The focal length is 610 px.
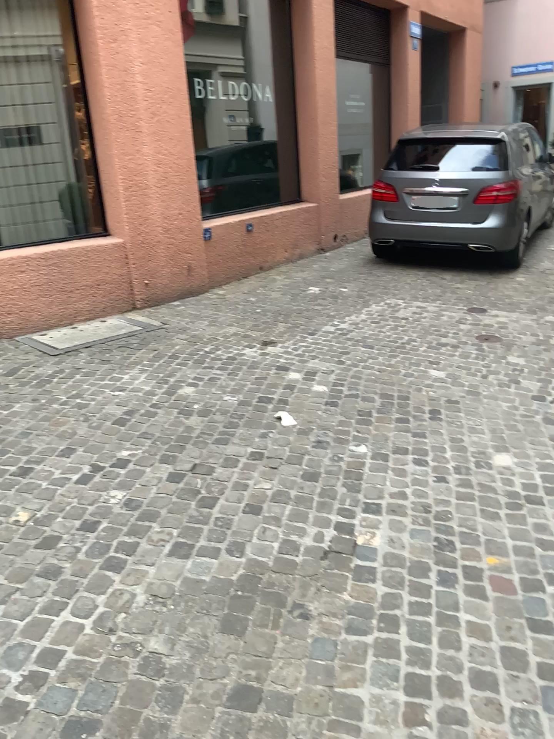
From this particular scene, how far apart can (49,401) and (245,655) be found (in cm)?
221

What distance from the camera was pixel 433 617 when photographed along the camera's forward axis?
2.08m

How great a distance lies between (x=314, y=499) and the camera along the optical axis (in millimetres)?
2729

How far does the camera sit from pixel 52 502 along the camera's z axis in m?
2.64

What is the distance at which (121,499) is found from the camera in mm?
2688

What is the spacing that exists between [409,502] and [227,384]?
1572 mm

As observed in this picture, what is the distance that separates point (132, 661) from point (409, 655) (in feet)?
2.83

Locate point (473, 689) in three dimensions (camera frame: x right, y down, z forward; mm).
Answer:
(584, 971, 1816)

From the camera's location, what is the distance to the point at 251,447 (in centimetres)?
316

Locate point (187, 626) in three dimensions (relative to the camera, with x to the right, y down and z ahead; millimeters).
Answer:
(-290, 872, 2021)

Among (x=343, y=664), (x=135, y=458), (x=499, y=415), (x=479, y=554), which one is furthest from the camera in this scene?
(x=499, y=415)

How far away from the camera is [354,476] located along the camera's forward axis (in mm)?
2920

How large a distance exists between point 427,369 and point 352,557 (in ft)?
6.86

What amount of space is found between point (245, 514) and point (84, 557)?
0.67 m

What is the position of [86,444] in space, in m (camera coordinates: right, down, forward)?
(-0.97, 0.42, 3.14)

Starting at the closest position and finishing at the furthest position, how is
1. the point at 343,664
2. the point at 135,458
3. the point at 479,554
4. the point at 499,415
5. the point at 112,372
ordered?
the point at 343,664
the point at 479,554
the point at 135,458
the point at 499,415
the point at 112,372

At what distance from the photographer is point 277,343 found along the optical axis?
15.3 ft

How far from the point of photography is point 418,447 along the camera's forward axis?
3.19m

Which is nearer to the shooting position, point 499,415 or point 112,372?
point 499,415

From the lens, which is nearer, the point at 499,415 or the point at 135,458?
the point at 135,458

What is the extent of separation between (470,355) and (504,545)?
218 centimetres

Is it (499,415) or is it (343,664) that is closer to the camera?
(343,664)

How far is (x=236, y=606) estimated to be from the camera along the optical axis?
2109mm
